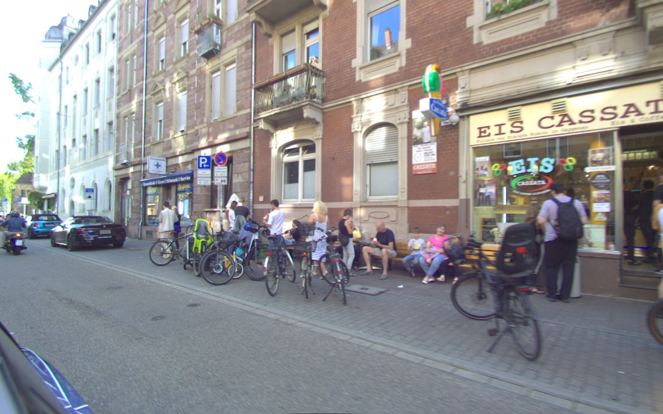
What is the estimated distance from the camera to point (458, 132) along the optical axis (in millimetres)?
7491

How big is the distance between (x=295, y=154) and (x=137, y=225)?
1101 centimetres

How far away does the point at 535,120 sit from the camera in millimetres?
6500

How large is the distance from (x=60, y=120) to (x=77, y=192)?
30.0ft

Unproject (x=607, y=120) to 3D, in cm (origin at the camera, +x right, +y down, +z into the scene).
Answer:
(472, -139, 580)

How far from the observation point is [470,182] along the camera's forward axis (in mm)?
7285

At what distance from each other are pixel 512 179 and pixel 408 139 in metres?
2.53

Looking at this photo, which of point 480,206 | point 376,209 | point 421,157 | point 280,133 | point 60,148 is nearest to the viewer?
point 480,206

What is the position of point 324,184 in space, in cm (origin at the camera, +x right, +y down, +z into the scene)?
(-6, -59, 1006)

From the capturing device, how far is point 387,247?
7.47 meters

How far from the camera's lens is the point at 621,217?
19.8 ft

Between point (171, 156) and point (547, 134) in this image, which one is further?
point (171, 156)

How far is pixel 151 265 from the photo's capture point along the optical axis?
372 inches

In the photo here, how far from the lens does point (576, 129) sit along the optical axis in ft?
20.0

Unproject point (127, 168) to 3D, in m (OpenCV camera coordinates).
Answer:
(-11.58, -2.13, 20.08)

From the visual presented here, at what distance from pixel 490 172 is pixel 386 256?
2722mm

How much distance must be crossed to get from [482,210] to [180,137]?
13.7 meters

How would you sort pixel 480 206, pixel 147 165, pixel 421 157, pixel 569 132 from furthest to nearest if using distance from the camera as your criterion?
pixel 147 165 → pixel 421 157 → pixel 480 206 → pixel 569 132

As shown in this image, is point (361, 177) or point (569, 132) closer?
point (569, 132)

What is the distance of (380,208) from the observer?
873cm

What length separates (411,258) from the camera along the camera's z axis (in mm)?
7350

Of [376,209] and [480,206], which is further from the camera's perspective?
[376,209]

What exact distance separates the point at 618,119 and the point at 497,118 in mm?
1896
